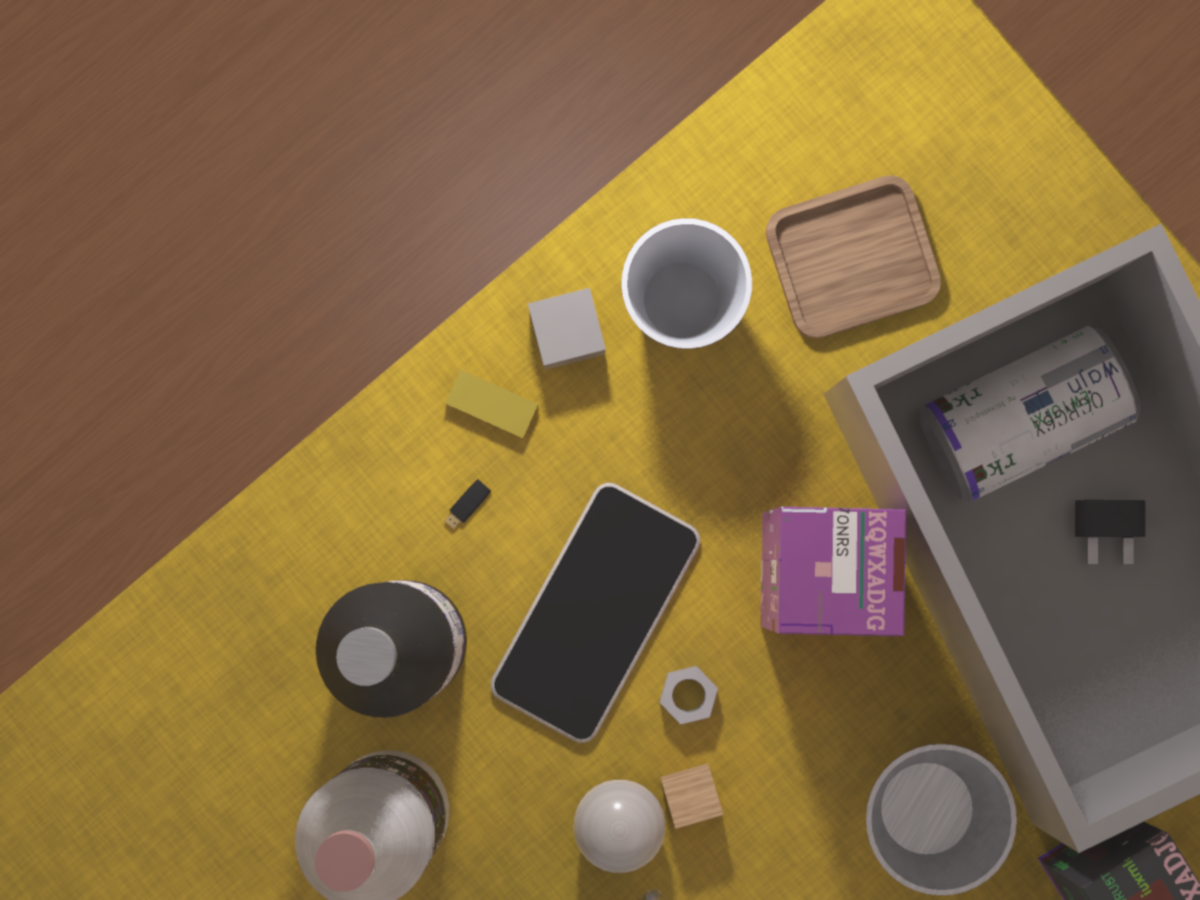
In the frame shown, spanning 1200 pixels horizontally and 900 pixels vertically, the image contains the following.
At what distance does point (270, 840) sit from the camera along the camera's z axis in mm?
1752

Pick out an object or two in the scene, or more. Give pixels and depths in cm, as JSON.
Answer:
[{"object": "nut", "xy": [695, 713], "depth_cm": 173.8}, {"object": "cup", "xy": [686, 283], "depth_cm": 176.2}]

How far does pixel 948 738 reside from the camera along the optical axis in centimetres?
175.4

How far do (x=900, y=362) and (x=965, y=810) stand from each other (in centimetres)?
32.1

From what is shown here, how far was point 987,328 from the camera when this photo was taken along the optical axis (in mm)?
1594

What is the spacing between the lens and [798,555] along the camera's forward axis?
1.569 meters

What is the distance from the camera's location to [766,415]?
1762mm

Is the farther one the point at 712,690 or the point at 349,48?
the point at 349,48

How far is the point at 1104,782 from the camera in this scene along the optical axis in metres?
1.703

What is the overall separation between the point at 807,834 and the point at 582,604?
0.202 metres

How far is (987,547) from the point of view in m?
1.756

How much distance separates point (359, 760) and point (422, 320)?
101.2 centimetres

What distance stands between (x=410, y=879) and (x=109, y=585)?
1.159m

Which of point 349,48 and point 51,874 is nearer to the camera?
point 51,874

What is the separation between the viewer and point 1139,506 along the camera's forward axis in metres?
1.732

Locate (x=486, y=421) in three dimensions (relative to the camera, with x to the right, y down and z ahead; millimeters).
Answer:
(-71, -18, 1750)

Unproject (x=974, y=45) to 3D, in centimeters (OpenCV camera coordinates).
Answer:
(23.7, -25.6, 177.2)
